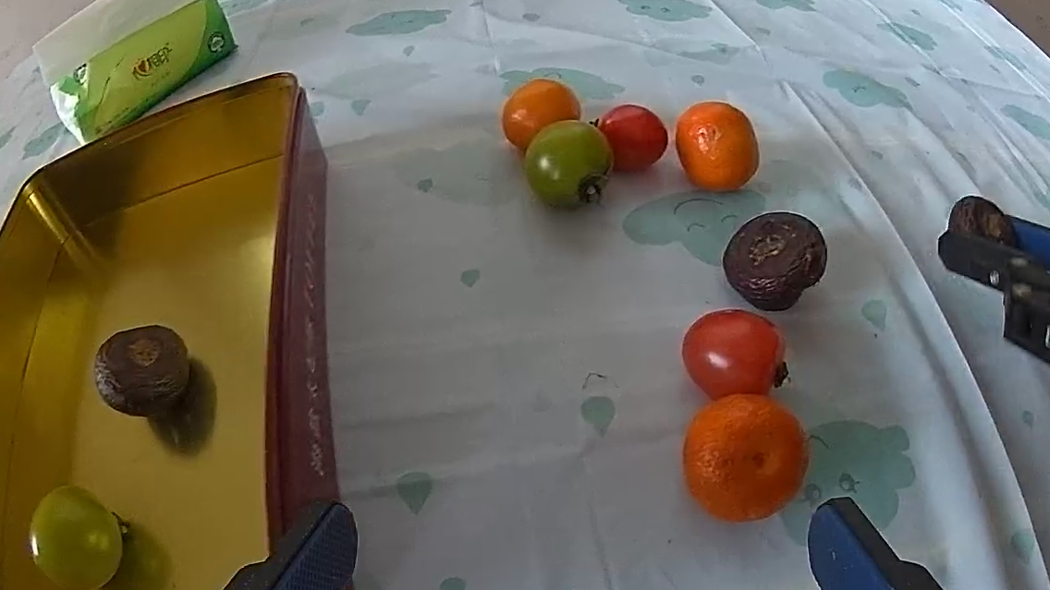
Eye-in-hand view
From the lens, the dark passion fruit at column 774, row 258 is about 19.8 centimetres away.
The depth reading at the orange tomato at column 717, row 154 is 22.3 centimetres.
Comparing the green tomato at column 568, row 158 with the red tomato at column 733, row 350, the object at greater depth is the green tomato.
